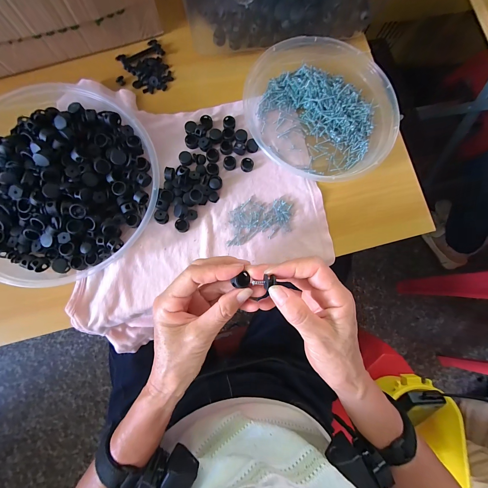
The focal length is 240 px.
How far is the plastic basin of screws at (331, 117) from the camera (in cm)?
31.9
